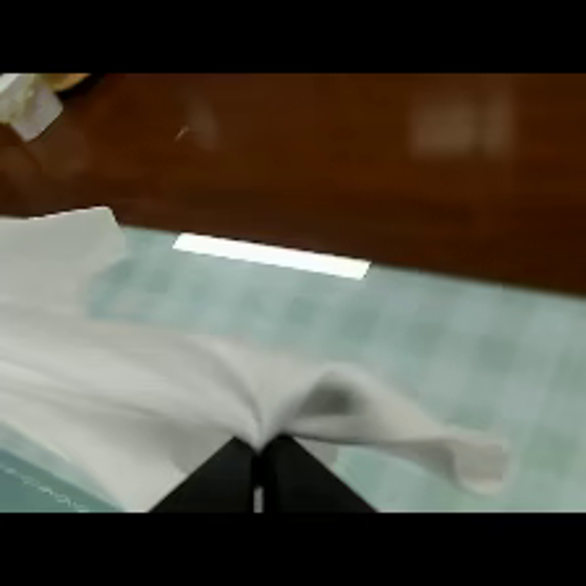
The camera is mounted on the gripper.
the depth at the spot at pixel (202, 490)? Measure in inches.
5.5

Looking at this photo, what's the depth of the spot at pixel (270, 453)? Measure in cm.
17.1

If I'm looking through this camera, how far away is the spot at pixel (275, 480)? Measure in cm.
15.6

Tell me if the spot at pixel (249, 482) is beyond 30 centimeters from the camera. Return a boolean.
false

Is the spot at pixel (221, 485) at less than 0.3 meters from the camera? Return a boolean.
true

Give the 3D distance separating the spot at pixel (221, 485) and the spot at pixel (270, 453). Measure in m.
0.030

